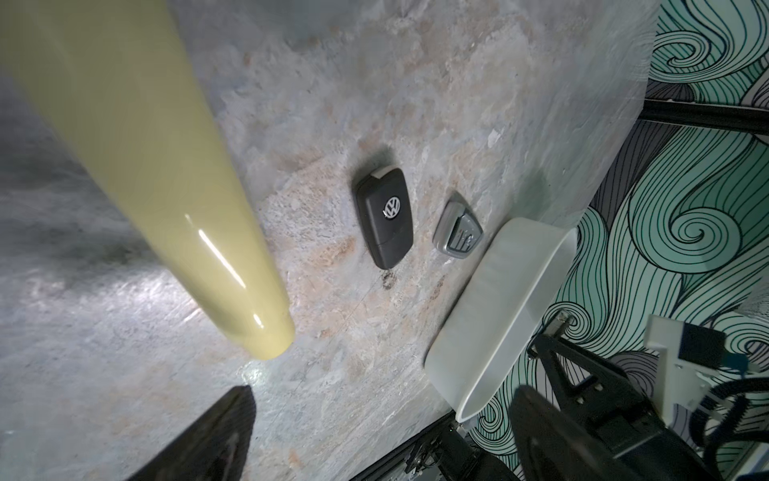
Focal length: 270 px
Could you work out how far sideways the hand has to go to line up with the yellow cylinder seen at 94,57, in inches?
2.3 in to the left

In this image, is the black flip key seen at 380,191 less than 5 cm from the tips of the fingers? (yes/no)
No

